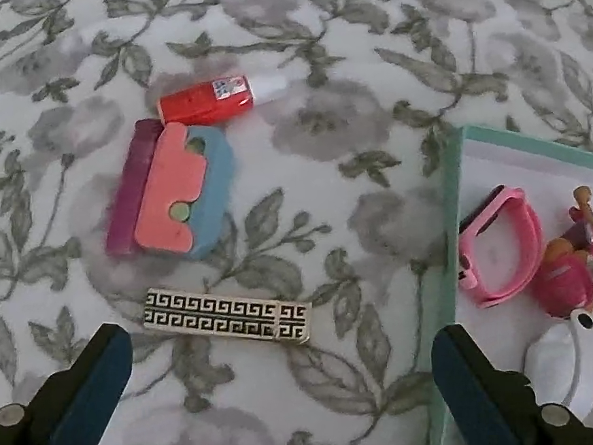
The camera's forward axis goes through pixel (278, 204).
Q1. in camera coordinates (x right, y down, z forward), what is the position of the pink watch? use centimeters.
A1. (12.3, -0.9, 20.3)

Q2. so where's the red bottle relative to the camera? x, y, z please, in centimeters, axes x right, y down, z forward.
A2. (-4.0, -6.3, 22.7)

Q3. Express the location of the toy pup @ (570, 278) relative to the camera as a 3D vector in centimeters, with the axes being x right, y down, z forward.
A3. (14.8, 3.2, 17.3)

